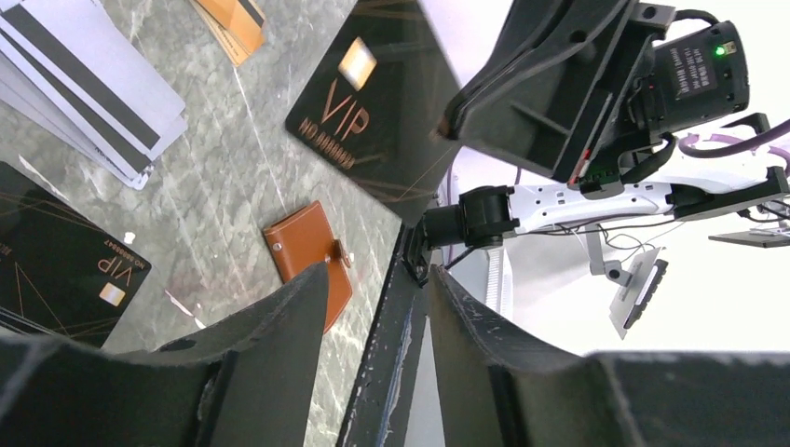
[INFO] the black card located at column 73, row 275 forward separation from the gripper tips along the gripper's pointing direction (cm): 2.3
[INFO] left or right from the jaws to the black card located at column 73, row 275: left
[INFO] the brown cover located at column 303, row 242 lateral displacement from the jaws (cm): left: 7.4
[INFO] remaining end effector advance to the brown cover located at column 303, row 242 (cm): 12.8
